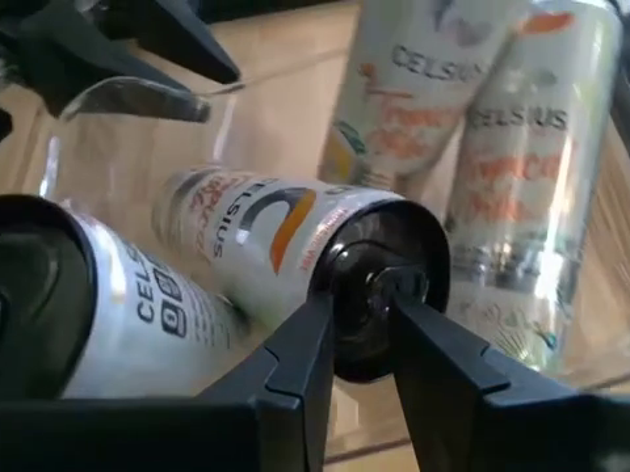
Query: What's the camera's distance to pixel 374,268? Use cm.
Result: about 11.7 cm
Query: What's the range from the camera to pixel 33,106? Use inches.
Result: about 14.2 in
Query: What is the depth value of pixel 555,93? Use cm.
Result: about 15.5 cm
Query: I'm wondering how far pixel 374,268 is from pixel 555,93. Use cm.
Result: about 10.2 cm
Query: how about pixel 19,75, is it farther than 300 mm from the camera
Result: no
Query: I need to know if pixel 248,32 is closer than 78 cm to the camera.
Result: yes
